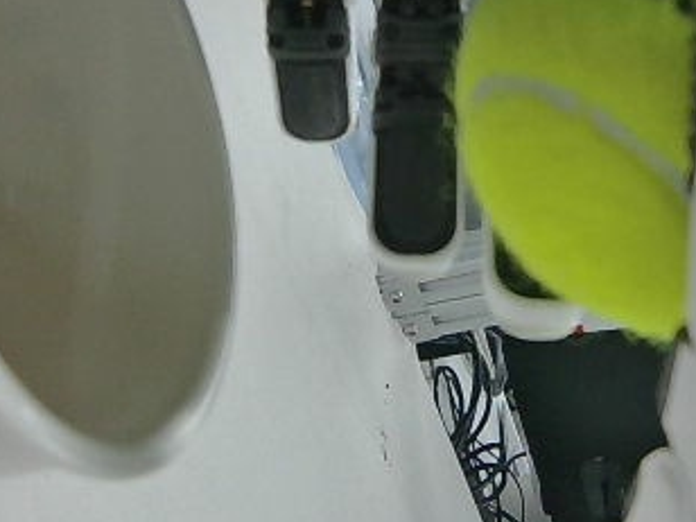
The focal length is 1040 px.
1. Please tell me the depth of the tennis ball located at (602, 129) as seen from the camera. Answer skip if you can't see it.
0.095 m.
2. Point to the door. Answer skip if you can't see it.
skip
